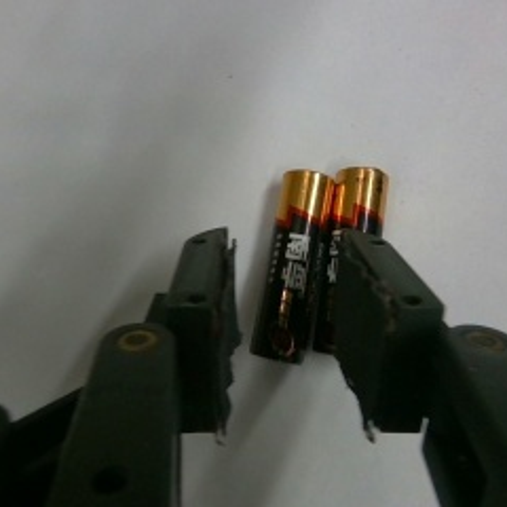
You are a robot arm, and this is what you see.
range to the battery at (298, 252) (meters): 0.116
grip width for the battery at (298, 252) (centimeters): 1.3
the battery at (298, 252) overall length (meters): 0.049
